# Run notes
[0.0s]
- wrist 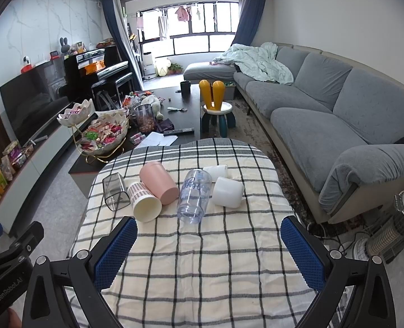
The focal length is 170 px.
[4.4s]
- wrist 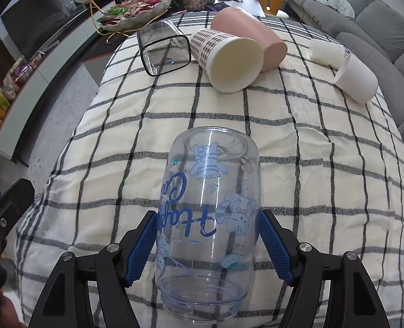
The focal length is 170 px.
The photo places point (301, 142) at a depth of 6.6 inches.
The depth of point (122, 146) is 7.1 inches.
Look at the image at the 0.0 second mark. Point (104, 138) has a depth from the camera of 28.4 inches.
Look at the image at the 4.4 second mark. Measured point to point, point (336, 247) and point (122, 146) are 10.1 inches apart.
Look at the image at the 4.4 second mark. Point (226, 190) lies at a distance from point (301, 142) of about 5.1 inches.
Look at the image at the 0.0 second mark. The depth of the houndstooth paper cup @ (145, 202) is 14.3 inches.
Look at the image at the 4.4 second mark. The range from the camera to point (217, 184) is 3.5 inches.
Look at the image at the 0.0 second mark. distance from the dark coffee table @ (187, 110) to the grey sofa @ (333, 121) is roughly 39.7 inches
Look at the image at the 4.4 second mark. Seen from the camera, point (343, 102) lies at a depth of 7.3 inches.
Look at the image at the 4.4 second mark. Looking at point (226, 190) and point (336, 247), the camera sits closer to point (226, 190).
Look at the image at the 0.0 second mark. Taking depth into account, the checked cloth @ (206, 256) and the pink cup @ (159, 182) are 8.0 inches apart.
